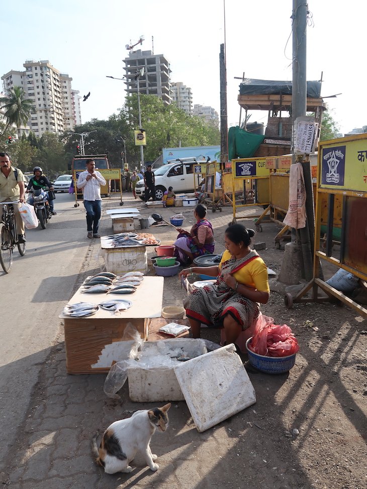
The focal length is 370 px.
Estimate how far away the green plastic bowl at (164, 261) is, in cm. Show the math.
Edges: (155, 262), (176, 261)
Physical span: about 36.1 cm
Apparent span = sqrt((176 - 155)^2 + (262 - 261)^2) = 21 px
Distance = focal length * physical span / apparent span = 370 * 36.1 / 21 = 636.0 cm
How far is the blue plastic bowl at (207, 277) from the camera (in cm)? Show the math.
Edges: (198, 277), (216, 277)
Physical span: about 29.0 cm
Apparent span = 216 - 198 = 18 px
Distance = focal length * physical span / apparent span = 370 * 29.0 / 18 = 596.1 cm
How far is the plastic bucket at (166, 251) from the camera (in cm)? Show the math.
Edges: (155, 251), (174, 250)
Physical span: about 36.4 cm
Apparent span = sqrt((174 - 155)^2 + (251 - 250)^2) = 19 px
Distance = focal length * physical span / apparent span = 370 * 36.4 / 19 = 708.8 cm
